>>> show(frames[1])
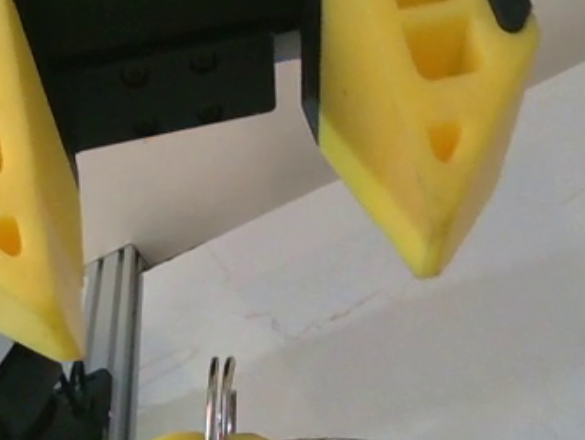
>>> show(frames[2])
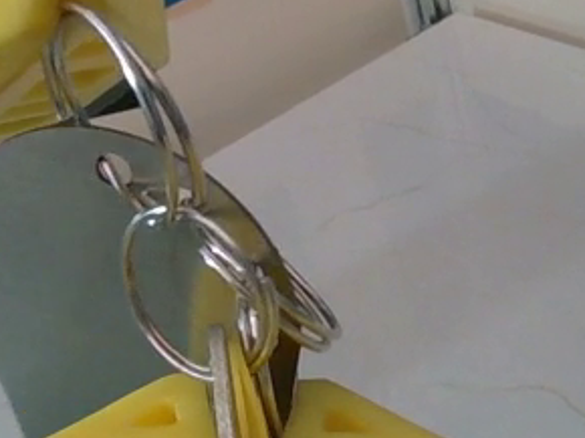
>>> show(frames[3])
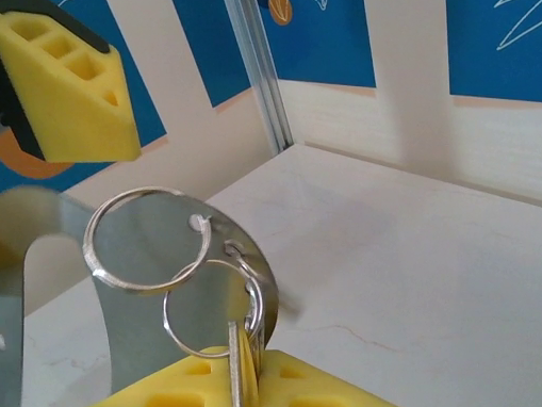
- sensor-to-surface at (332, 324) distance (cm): 47.4
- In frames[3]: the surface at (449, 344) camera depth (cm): 41.6
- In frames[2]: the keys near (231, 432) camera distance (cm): 7.4
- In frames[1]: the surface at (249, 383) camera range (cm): 56.7
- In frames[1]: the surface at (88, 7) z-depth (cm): 13.7
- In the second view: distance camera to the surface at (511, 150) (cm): 63.3
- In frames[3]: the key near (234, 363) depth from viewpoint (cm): 7.1
